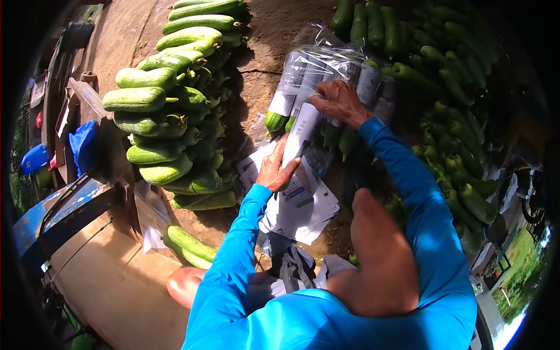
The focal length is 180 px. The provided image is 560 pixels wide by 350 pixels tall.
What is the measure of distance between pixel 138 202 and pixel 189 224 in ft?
0.996

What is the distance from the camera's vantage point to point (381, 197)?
59.8cm

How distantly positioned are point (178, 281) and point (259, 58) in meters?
0.721

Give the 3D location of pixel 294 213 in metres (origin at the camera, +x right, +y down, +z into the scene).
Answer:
(0.037, 0.106, 0.623)

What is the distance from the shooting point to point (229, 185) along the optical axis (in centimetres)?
53.8

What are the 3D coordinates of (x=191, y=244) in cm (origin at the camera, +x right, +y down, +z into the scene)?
(-38.6, 25.6, 64.7)

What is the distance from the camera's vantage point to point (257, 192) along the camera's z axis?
415 millimetres

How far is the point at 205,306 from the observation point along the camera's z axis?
0.241 m

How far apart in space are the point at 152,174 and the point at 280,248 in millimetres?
493

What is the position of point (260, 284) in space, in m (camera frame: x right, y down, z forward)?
(-0.072, 0.310, 0.478)

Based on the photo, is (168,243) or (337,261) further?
(168,243)

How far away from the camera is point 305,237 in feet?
2.190

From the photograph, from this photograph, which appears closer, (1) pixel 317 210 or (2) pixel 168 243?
(1) pixel 317 210

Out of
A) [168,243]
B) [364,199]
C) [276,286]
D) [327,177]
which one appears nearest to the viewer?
[364,199]

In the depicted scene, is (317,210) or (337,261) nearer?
(337,261)

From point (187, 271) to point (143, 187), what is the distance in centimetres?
45.5

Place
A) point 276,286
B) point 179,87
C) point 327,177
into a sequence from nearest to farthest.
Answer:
point 179,87 → point 276,286 → point 327,177

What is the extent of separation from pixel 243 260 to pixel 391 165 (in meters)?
0.363

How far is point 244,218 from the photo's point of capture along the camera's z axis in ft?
1.292

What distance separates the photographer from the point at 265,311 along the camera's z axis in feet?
0.764

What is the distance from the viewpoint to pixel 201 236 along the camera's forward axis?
0.708 meters

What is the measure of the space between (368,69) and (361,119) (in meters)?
0.199

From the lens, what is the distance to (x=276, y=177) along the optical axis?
41.4 centimetres
